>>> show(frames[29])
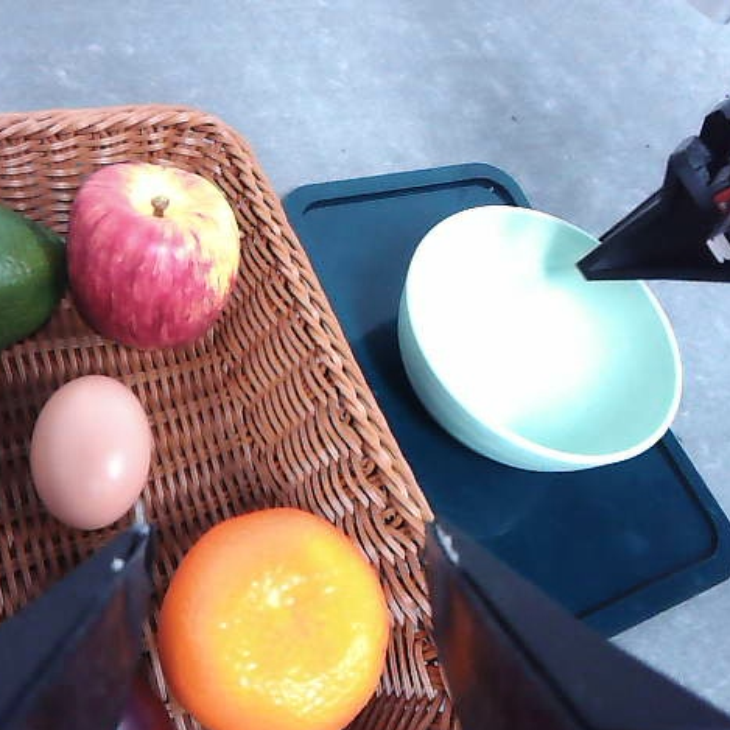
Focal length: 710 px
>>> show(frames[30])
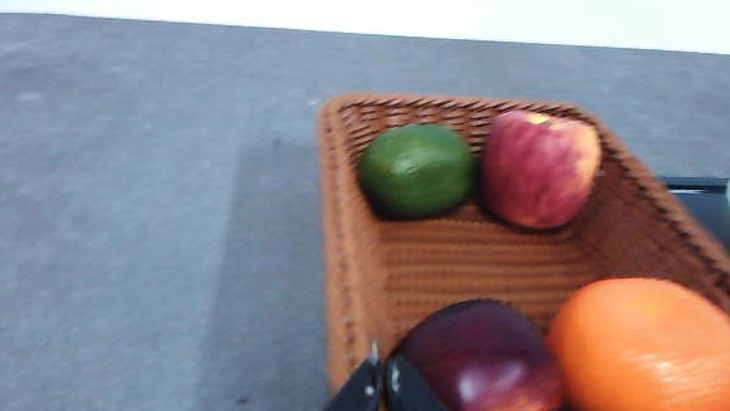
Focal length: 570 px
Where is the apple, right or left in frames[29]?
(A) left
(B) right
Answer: (A) left
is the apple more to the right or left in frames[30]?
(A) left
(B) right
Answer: (B) right
